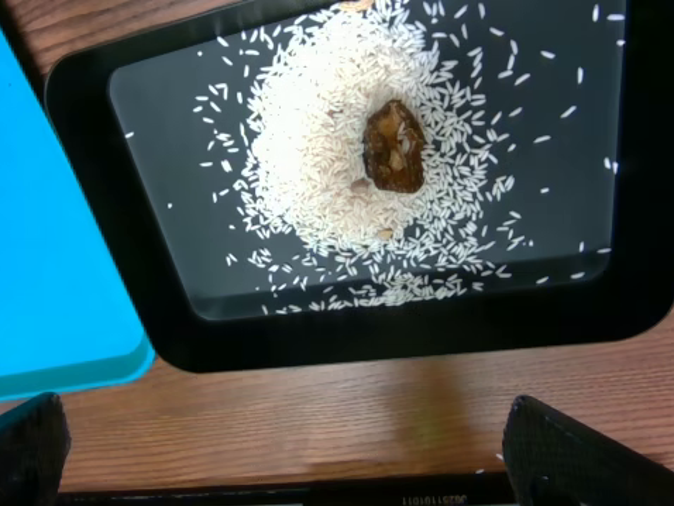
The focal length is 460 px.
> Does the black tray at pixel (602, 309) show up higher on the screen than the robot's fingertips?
Yes
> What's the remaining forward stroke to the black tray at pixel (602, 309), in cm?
13.6 cm
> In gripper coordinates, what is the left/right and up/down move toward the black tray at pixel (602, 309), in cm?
Right 16.9 cm, then down 5.7 cm
